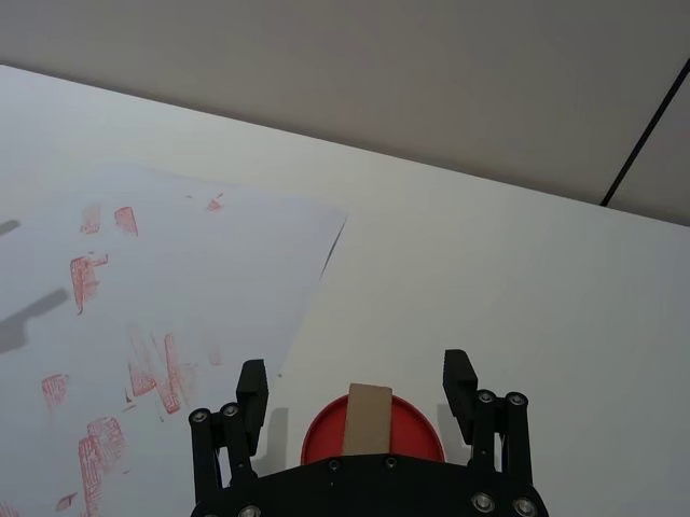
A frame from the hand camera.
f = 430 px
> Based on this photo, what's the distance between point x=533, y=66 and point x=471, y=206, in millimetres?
99 millimetres
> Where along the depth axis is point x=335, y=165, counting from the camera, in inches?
13.5 inches
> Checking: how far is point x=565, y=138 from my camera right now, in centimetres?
29.9 centimetres
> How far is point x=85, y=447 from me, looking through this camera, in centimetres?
19.6 centimetres
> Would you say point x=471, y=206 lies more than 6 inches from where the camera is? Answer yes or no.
Yes
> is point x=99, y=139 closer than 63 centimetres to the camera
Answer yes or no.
Yes
